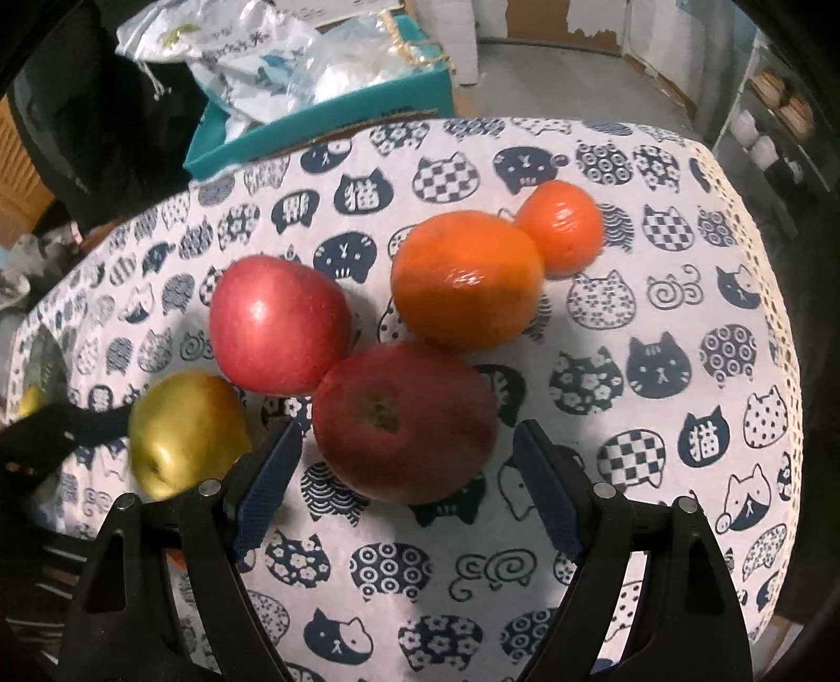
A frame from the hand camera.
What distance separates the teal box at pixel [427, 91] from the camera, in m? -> 0.283 metres.
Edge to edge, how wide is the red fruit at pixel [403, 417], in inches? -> 2.7 inches.
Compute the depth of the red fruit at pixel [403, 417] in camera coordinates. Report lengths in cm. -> 10.3 centimetres.
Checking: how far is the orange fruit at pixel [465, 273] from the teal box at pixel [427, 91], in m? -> 0.303 metres.
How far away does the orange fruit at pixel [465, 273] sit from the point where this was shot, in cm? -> 11.6 centimetres.
